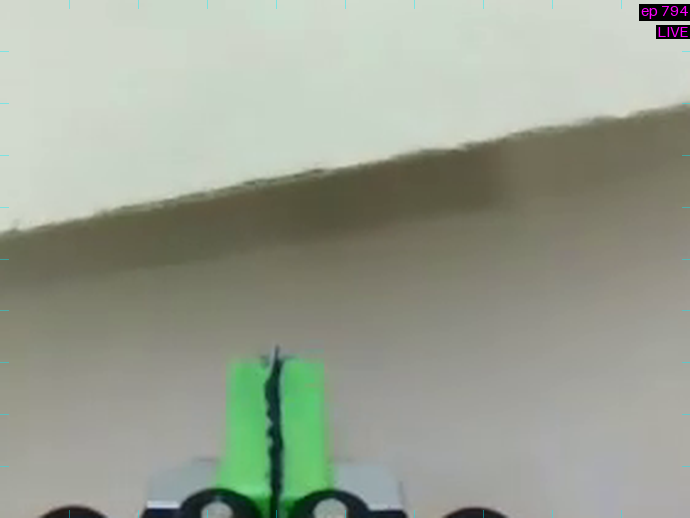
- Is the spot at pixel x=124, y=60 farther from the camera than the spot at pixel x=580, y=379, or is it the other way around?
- the spot at pixel x=580, y=379
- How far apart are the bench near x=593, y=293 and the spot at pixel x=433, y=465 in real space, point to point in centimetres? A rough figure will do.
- It comes to 7 centimeters.
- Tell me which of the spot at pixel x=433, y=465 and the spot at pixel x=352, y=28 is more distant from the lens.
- The spot at pixel x=433, y=465 is further away.
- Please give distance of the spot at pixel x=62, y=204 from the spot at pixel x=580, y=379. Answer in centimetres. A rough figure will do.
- It's about 17 centimeters.
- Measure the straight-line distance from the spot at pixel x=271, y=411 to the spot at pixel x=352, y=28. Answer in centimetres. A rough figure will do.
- Approximately 8 centimeters.
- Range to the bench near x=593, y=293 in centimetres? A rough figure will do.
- Maybe 28 centimeters.
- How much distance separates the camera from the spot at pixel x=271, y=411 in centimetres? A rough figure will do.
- The spot at pixel x=271, y=411 sits about 13 centimeters away.
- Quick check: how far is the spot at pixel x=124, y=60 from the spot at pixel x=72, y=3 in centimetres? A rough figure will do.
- Best guess: 2 centimeters.
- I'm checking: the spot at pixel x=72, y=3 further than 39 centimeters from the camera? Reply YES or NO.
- NO.
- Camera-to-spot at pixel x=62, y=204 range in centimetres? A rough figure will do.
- 16 centimeters.
